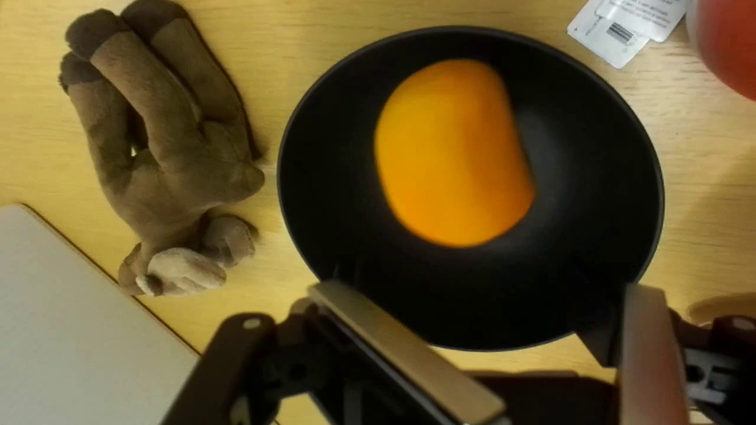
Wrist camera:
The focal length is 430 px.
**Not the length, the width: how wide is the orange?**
Approx. 5.8cm.

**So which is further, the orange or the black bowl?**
The black bowl.

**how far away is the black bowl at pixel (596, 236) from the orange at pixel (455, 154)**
Approx. 10.0cm.

